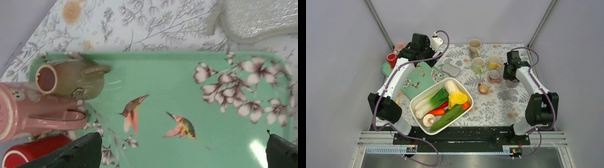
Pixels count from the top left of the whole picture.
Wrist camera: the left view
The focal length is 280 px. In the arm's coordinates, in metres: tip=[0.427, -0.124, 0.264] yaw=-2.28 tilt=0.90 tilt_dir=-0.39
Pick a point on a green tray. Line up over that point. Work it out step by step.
Green tray: at (202, 139)
Spot straight below the gripper: (251, 111)
Offset right in the image ≈ -0.070 m
Offset up in the image ≈ -0.041 m
Image right, in the arm's axes = (cos(yaw), sin(yaw)) = (cos(-2.28), sin(-2.28)) = (-0.651, -0.759)
Image up, in the arm's axes = (-sin(yaw), cos(yaw)) = (0.759, -0.651)
Move = offset right · image right + offset up · image up = -0.070 · (-0.651, -0.759) + (-0.041) · (0.759, -0.651) = (0.014, 0.080) m
Target = tip + move = (0.427, -0.124) + (0.014, 0.080) = (0.441, -0.044) m
Distance to move = √(0.014² + 0.080²) = 0.081 m
Lined up before the move (within 0.02 m)? 0.081 ≥ 0.02, so no
